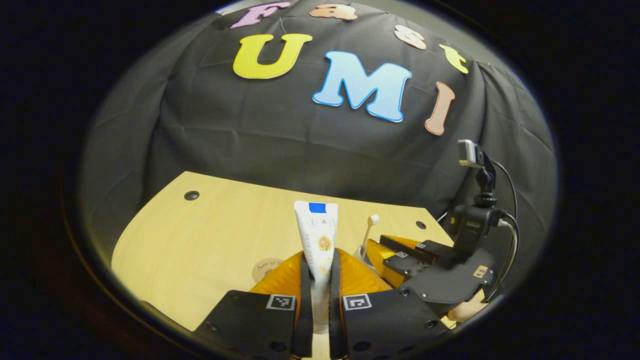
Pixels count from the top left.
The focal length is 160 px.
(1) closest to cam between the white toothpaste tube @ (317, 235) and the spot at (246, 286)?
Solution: the white toothpaste tube @ (317, 235)
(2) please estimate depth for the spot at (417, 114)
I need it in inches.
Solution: around 24.4 inches
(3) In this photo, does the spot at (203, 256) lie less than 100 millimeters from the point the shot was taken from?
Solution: no
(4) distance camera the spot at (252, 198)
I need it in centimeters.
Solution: around 52.7 centimeters
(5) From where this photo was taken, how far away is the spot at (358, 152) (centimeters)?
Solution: around 73.2 centimeters
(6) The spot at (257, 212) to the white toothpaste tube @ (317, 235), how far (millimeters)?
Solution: around 404 millimeters
